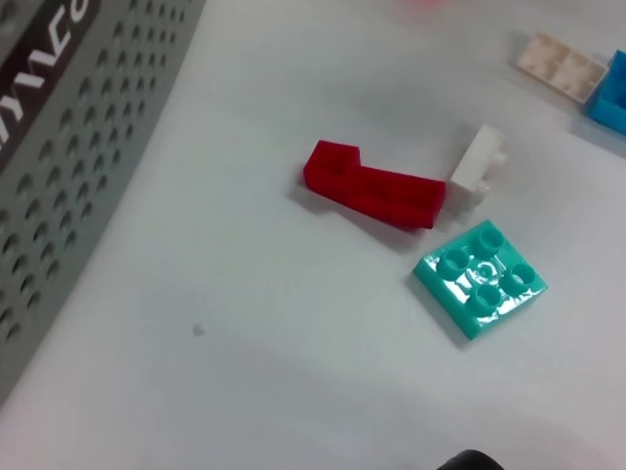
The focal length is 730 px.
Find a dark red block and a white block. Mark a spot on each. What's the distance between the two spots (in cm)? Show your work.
Dark red block: at (399, 199), depth: about 25.9 cm
White block: at (548, 60), depth: about 30.0 cm
Gap across the image: about 9.2 cm
Depth gap = 30.0 - 25.9 = 4.1 cm
Straight-line distance = sqrt(gap across the image^2 + depth gap^2) = sqrt(9.2^2 + 4.1^2) = 10.1 cm
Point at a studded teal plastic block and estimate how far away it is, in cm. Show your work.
Position in the image: (476, 276)
Edge pixels: (450, 242), (510, 314)
Apparent span = sqrt((510 - 450)^2 + (314 - 242)^2) = 94 px
Real span: about 3.1 cm
Depth = focal length * real span / apparent span = 730 * 3.1 / 94 = 24.1 cm
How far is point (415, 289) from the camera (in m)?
0.25
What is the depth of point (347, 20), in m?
0.31
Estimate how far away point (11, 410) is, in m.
0.22
